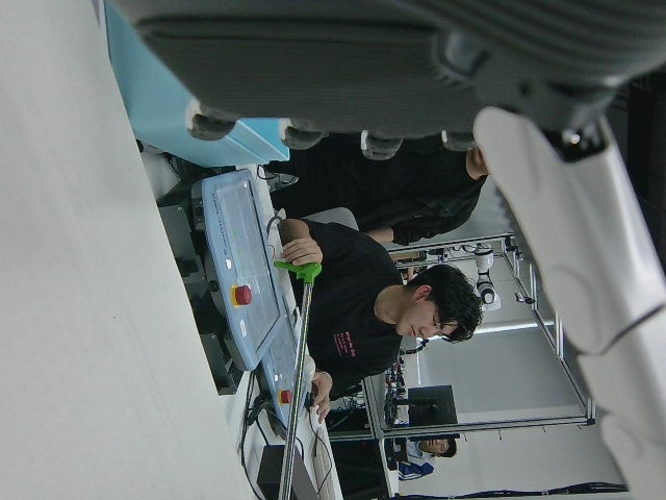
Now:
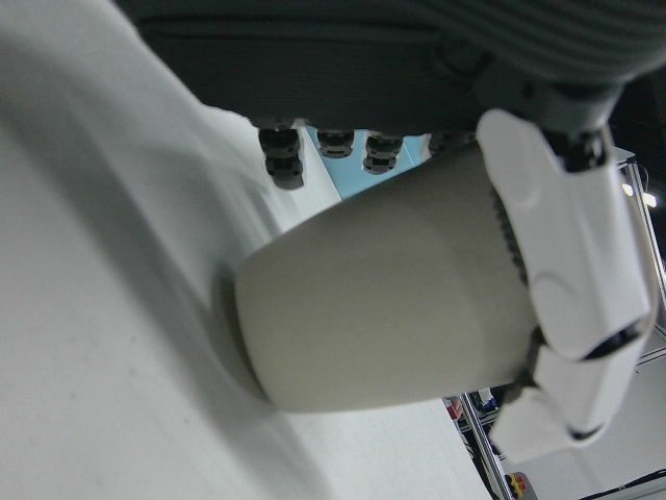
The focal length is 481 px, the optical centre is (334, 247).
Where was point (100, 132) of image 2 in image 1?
out of view
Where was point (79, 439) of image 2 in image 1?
out of view
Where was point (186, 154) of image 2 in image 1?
out of view
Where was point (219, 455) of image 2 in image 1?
out of view
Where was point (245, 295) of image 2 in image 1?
out of view
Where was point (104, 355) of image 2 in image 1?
out of view
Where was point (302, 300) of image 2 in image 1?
out of view
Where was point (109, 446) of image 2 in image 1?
out of view
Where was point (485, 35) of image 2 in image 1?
on the gripper
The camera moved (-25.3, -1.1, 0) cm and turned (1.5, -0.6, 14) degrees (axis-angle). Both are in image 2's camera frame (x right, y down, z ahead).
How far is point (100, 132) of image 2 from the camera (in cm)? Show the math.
Match in image 1: out of view, so can't triangulate
Estimated depth ≈ 13.3 cm
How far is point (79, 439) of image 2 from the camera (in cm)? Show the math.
Match in image 1: out of view, so can't triangulate
Estimated depth ≈ 8.8 cm
